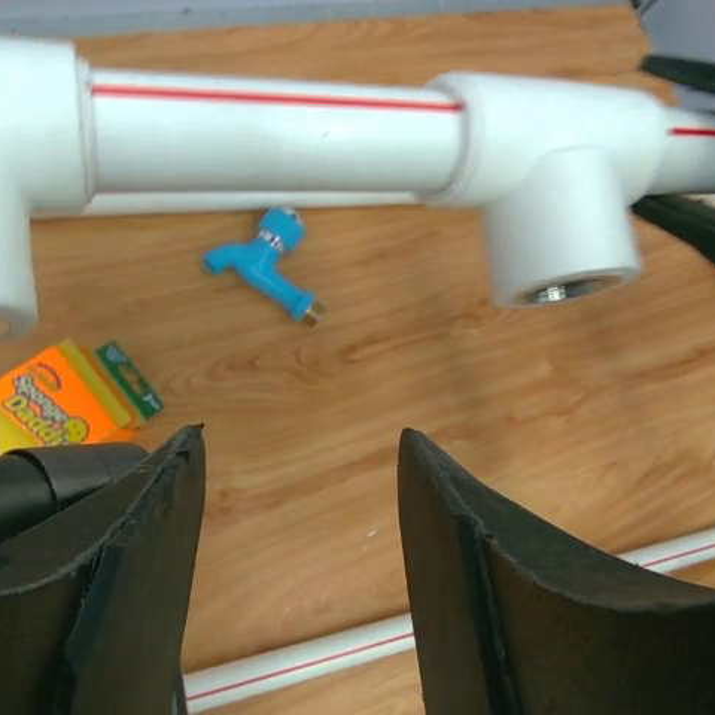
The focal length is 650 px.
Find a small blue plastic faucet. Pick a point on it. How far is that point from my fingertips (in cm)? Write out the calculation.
Where the fingertips would meet: at (300, 439), depth ≈ 14.9 cm
Small blue plastic faucet: at (253, 256), depth ≈ 53.9 cm
Forward = object depth − fingertip depth = 53.9 − 14.9 = 39.0 cm
Right of the fingertips ≈ -4.3 cm
Down from the fingertips ≈ -10.7 cm
Straight-line distance = √(forward² + right² + down²) = √(39.0² + (-4.3)² + (-10.7)²) = 40.7 cm
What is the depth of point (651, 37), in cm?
88.2
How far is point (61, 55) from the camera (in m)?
0.120
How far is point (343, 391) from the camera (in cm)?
55.6
